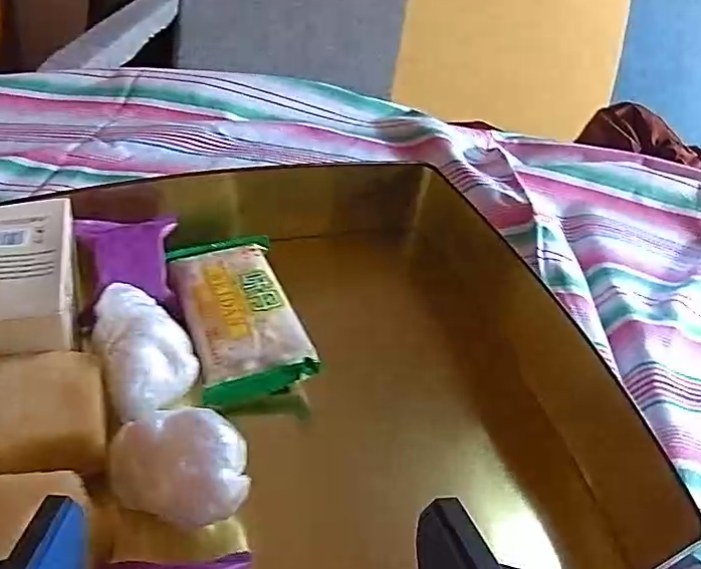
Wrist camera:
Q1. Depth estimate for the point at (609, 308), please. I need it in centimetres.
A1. 39.7

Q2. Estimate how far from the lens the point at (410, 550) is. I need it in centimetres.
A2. 23.6

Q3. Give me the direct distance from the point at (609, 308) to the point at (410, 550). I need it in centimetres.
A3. 24.0

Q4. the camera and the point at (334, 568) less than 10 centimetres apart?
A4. Nope.

